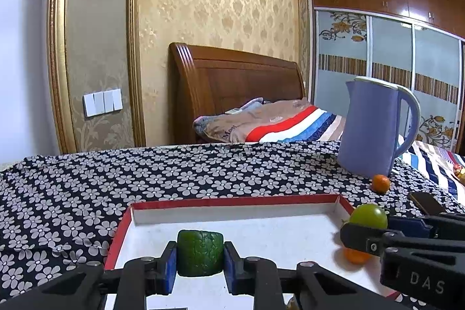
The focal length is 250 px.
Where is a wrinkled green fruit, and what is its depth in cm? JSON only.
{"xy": [199, 249], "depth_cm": 14.0}
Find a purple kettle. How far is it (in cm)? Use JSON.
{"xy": [369, 151], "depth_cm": 46.8}
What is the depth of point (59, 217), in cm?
35.8
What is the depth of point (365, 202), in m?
0.388
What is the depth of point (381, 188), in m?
0.412
